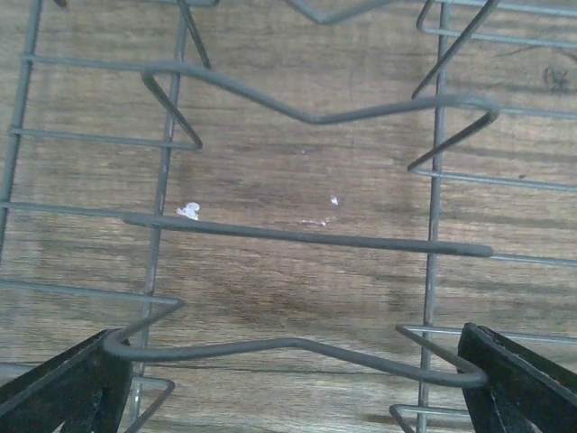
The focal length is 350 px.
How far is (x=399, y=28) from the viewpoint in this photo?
0.532 feet

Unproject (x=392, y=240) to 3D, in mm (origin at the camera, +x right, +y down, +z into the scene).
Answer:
(43, 9, 152)

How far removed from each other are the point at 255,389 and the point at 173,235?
0.07 metres

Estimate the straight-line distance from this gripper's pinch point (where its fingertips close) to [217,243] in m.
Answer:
0.07

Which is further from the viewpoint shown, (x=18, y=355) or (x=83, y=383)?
(x=18, y=355)

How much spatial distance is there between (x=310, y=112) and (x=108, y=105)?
0.297 ft

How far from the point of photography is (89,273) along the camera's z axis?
15.1 cm

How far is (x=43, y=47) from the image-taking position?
158mm

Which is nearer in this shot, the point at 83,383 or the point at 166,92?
the point at 83,383

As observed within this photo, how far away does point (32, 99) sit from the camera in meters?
0.16

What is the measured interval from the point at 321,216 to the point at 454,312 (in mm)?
72

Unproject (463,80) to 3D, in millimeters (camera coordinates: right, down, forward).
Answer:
(79, -64, 161)

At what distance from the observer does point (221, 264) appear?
0.15 meters

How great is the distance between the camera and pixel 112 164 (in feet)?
0.51

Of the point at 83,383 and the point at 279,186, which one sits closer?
the point at 83,383

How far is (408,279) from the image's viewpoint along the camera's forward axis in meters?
0.15

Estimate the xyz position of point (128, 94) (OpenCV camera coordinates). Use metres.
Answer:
(-0.074, -0.056, 0.157)

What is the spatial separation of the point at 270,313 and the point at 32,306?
0.10m

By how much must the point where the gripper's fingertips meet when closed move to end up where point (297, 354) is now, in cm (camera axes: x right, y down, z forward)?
(0.1, 2.3, 5.6)

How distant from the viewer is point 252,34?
160 mm

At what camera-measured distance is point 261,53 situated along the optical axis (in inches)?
6.29

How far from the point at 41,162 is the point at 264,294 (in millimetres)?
114

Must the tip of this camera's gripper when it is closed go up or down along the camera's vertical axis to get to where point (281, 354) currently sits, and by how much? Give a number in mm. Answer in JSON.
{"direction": "down", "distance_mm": 23}

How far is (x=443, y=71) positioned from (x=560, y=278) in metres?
0.11

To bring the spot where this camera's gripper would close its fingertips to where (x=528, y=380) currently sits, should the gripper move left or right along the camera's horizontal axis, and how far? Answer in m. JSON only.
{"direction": "right", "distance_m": 0.043}
